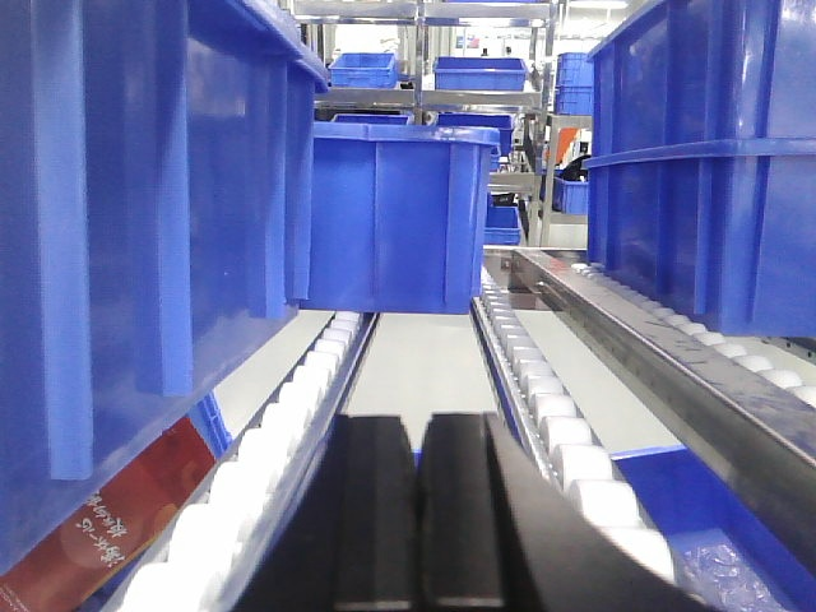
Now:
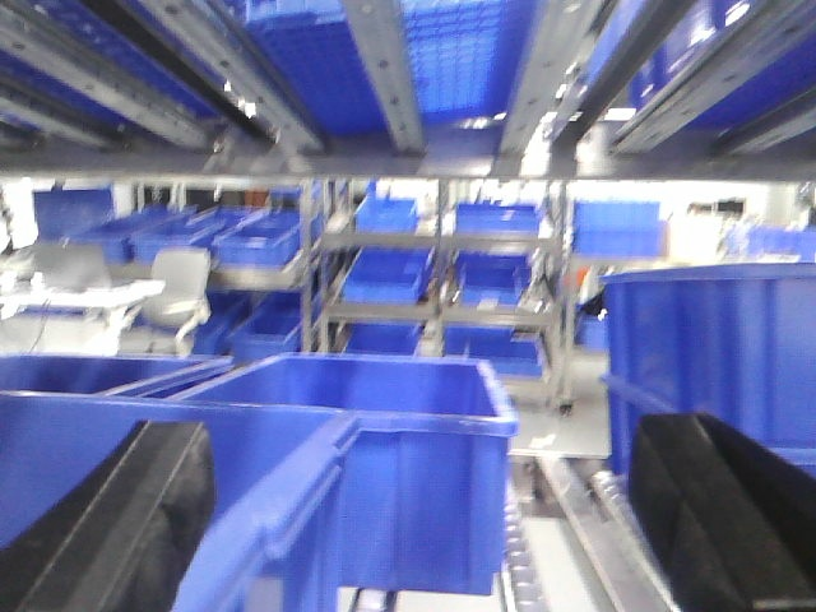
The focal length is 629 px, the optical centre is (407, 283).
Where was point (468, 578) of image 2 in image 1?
[444, 299]
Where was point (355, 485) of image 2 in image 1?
[329, 204]
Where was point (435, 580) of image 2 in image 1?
[413, 301]
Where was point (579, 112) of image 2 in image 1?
out of view
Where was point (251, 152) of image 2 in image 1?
out of view
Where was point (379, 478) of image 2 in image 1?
[354, 196]
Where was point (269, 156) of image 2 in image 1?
out of view
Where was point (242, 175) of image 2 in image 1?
out of view
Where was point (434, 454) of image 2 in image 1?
[412, 169]
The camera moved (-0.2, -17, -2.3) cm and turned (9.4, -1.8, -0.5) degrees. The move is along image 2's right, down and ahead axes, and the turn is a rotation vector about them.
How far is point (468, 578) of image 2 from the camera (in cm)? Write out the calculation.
Match in image 1: (444, 299)
Lens distortion: small
With the camera's turn undone = (444, 299) rotated by (-9.4, 1.8, 0.5) degrees = (464, 404)
Disparity in y = 404 − 578 = -174 px
Pixels from centre = 404 − 283 = 121 px
Depth = (focal length × move down − pixels from centre × move ahead) / disparity = (629 × (-17) − 121 × (-2.3)) / (-174) = (-10693 − (-278.3)) / (-174) = -10414.7 / (-174) = 59.9 cm
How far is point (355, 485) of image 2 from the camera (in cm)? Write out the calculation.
Match in image 1: (329, 204)
Lens distortion: small
With the camera's turn undone = (329, 204) rotated by (-9.4, 1.8, 0.5) degrees = (350, 307)
Disparity in y = 307 − 485 = -178 px
Pixels from centre = 307 − 283 = 24 px
Depth = (focal length × move down − pixels from centre × move ahead) / disparity = (629 × (-17) − 24 × (-2.3)) / (-178) = (-10693 − (-55.2)) / (-178) = -10637.8 / (-178) = 59.8 cm
